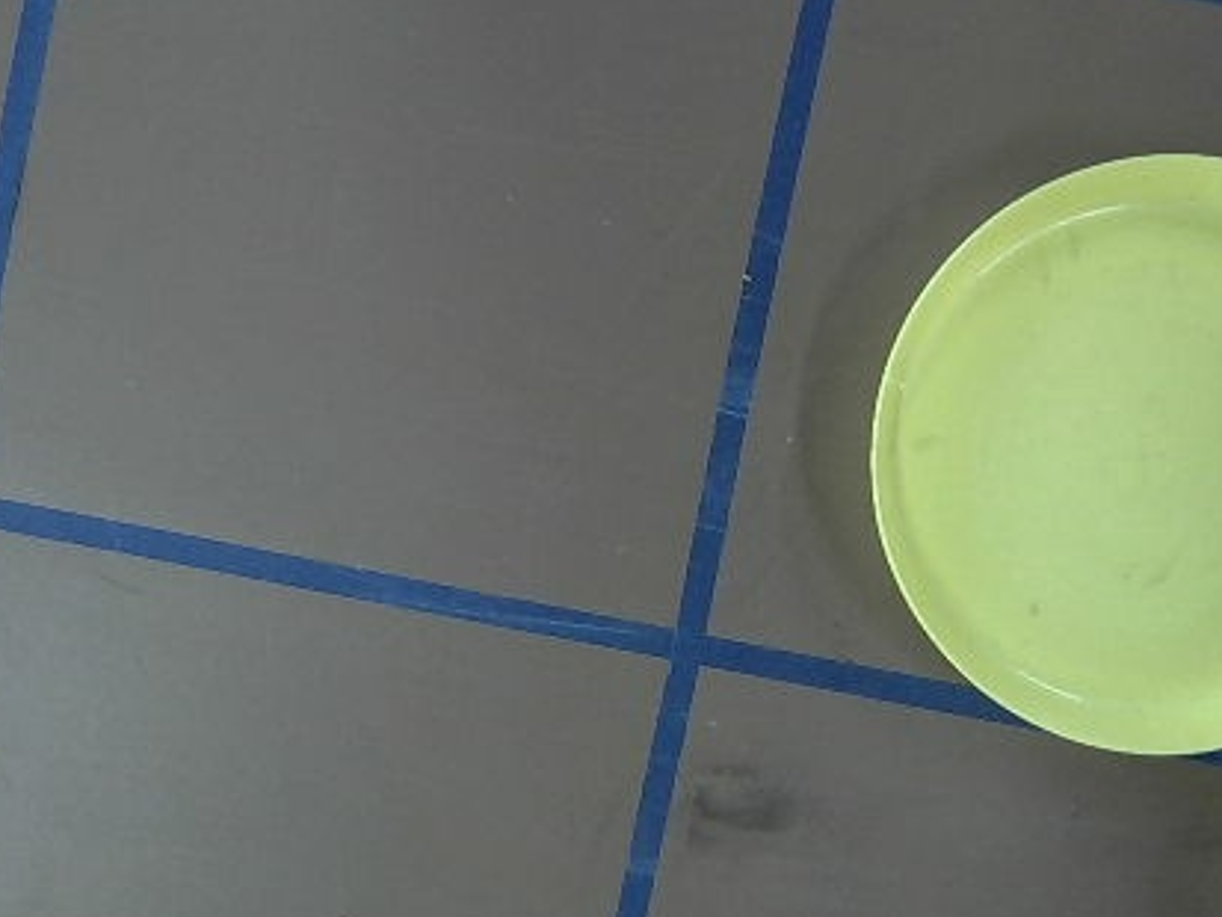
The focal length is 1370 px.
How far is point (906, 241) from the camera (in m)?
0.436
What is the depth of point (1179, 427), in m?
0.436
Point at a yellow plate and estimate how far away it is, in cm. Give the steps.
Pixel: (1152, 406)
Edges: (1149, 158), (1149, 752)
Apparent span = 752 - 158 = 594 px
Actual span ~ 18.6 cm
Distance = focal length * actual span / apparent span = 1370 * 18.6 / 594 = 42.9 cm
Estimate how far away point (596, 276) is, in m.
0.437
